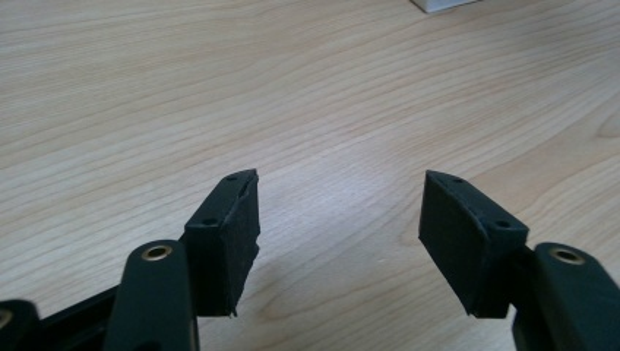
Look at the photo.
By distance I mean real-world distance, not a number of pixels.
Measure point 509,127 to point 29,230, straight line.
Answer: Approximately 223 mm
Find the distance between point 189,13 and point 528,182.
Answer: Approximately 225 mm
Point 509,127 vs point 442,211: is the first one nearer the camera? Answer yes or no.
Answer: No
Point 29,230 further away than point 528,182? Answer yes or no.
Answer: No
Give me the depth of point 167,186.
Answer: Approximately 137 mm
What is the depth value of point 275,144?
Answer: Approximately 152 mm
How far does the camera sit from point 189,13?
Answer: Approximately 213 mm
